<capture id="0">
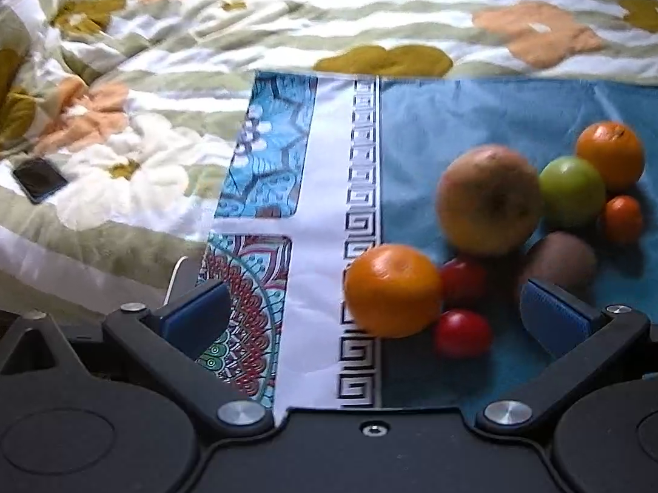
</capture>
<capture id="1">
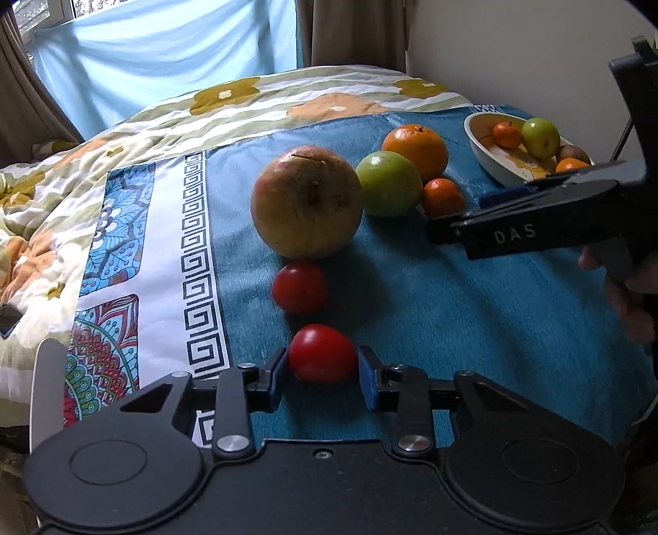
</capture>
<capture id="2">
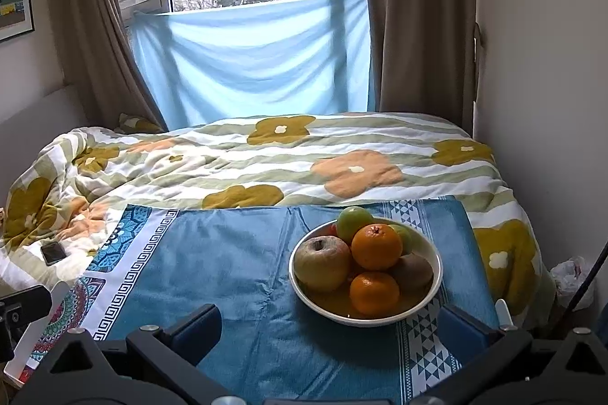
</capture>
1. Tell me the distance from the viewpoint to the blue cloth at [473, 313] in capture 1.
Maybe 7.1 inches.
